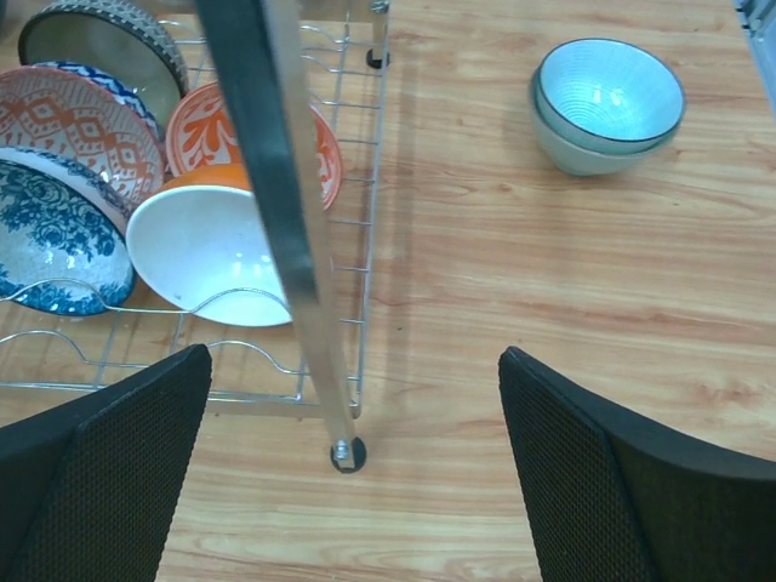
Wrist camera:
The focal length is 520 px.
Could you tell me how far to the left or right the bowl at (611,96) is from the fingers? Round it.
20 cm to the right

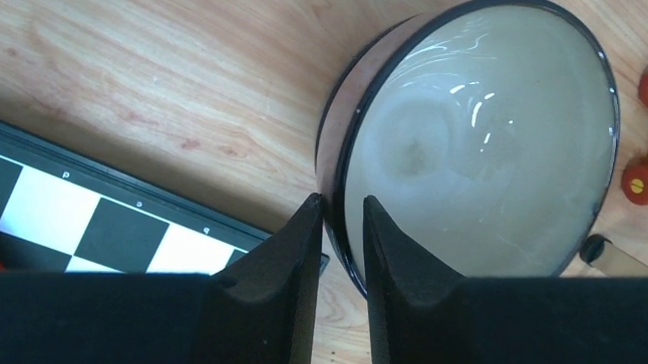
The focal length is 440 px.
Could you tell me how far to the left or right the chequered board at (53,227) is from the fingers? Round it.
14 cm to the left

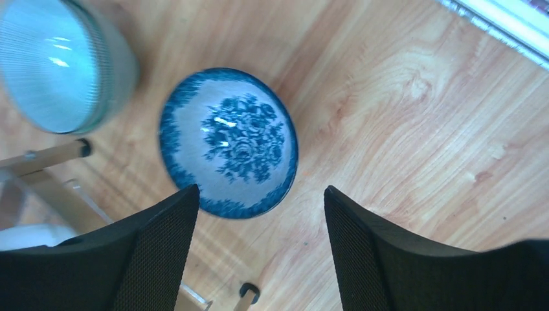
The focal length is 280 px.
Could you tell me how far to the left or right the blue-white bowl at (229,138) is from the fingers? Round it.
3 cm to the left

